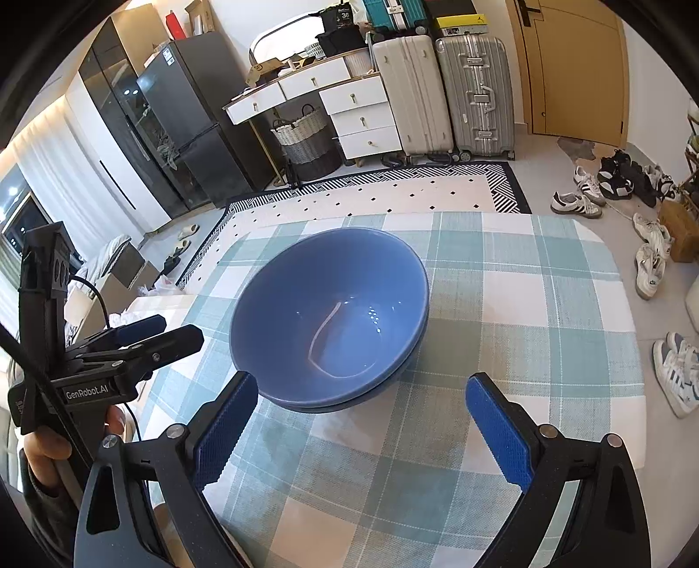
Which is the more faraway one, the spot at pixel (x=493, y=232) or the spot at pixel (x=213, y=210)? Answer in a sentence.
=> That's the spot at pixel (x=213, y=210).
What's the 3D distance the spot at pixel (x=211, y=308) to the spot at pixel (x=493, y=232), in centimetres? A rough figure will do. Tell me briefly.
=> roughly 48 cm
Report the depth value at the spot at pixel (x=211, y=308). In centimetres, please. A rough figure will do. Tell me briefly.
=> Roughly 43 cm from the viewpoint.
